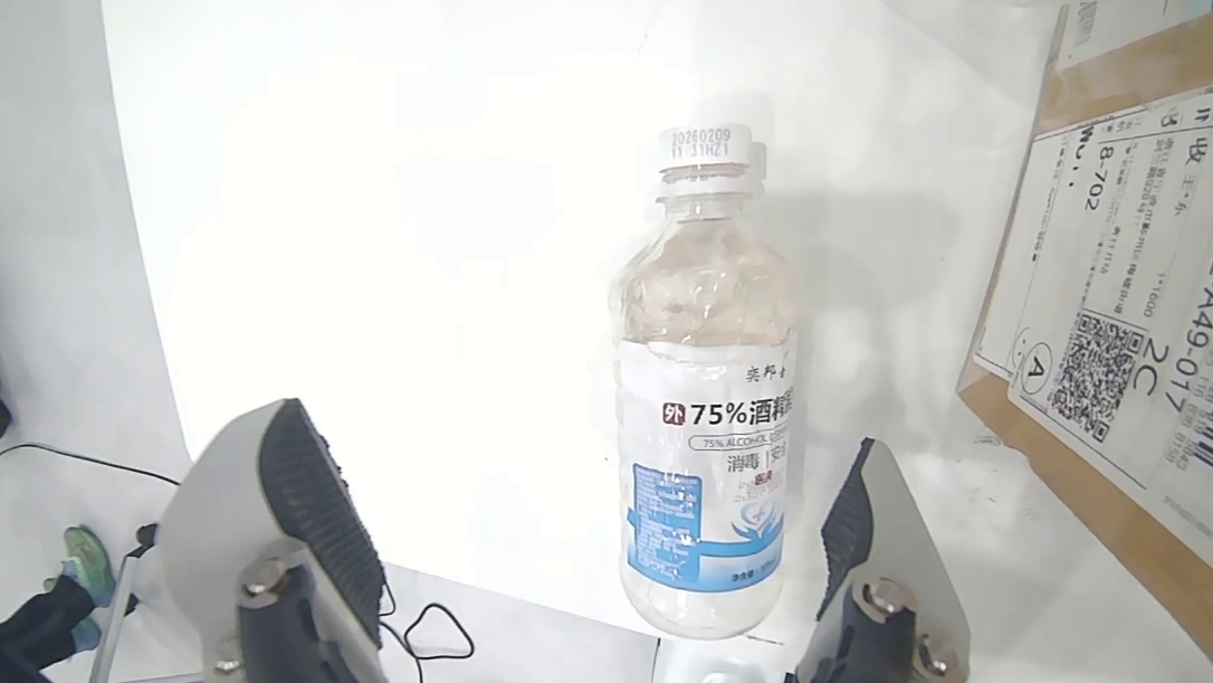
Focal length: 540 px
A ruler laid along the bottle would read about 17.2 cm.
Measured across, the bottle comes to 5.8 cm.
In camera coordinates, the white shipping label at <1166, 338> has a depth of 10.1 cm.
